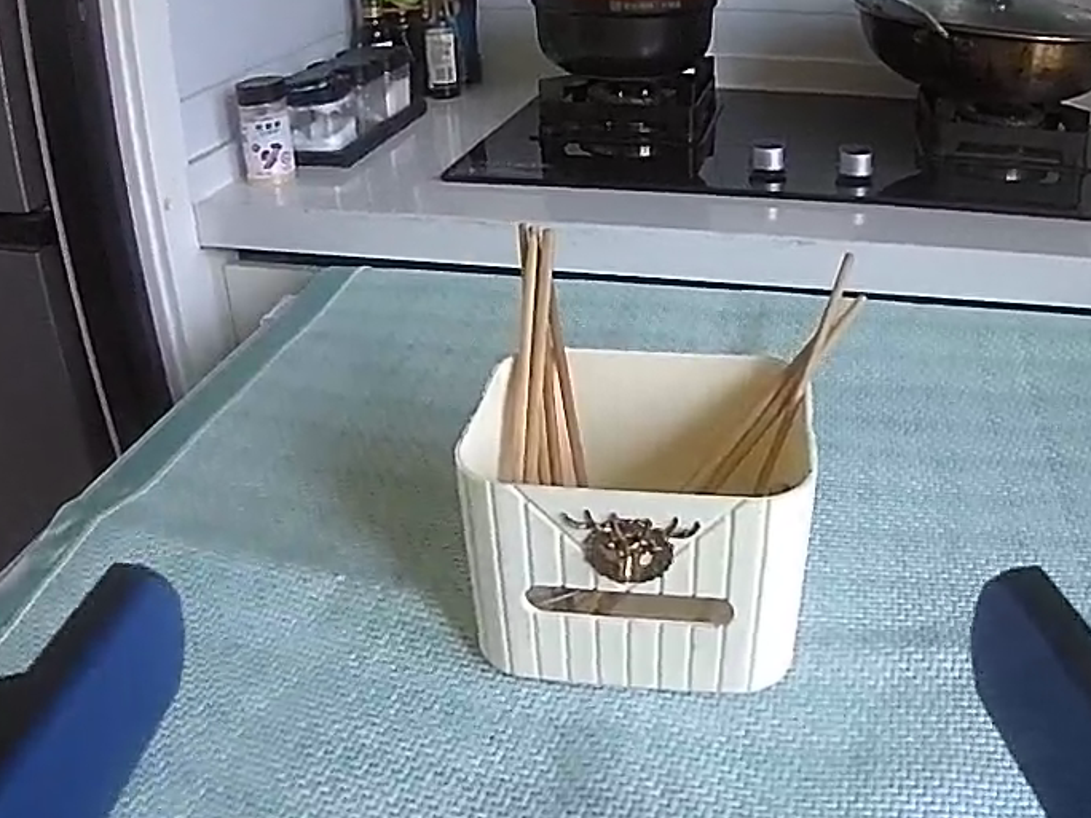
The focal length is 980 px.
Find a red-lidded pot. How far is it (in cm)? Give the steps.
Location: (619, 16)
Endpoints: (535, 10), (713, 10)
Size in the image = 713 - 535 = 178 px
Real size: about 20.1 cm
Distance from the camera = focal length * real size / size in the image = 980 * 20.1 / 178 = 110.7 cm
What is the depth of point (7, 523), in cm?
123.0
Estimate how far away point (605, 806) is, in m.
0.388
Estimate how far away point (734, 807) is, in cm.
38.4
